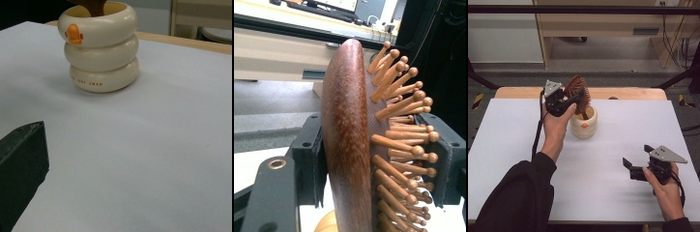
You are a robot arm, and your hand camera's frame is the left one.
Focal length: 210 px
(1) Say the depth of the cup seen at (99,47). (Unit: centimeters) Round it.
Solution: 25
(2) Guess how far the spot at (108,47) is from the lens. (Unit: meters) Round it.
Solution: 0.25
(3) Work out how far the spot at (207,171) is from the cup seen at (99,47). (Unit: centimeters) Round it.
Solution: 18
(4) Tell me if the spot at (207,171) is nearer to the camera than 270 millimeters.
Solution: yes
